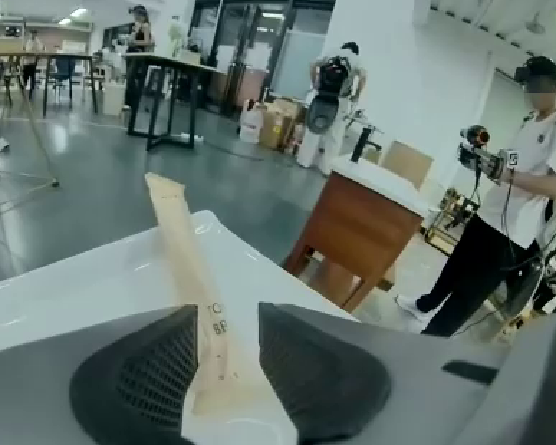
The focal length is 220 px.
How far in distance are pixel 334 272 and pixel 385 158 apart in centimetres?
236.9

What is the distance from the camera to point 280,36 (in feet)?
10.363

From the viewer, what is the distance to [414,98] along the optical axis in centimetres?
257.7

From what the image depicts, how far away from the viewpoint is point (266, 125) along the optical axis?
2.878m

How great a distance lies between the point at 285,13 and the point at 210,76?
2.097m

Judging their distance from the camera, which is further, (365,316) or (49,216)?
(365,316)

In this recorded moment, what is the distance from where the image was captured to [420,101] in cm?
256.1

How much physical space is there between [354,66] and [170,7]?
5.121 metres

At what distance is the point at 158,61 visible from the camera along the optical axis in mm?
1154

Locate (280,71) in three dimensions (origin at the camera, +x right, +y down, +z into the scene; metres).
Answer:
(0.160, -2.761, 3.471)

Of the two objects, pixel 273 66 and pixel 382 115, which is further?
pixel 273 66

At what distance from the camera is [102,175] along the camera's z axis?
99.1 centimetres

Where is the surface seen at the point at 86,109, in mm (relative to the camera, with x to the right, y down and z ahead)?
(-2456, -1460, 1911)

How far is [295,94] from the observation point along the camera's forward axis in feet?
11.542

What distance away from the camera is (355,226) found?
0.908 meters

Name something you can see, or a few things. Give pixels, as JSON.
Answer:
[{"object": "pack", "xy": [188, 263]}]

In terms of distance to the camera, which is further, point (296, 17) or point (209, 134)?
point (296, 17)

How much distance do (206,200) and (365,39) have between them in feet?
10.760
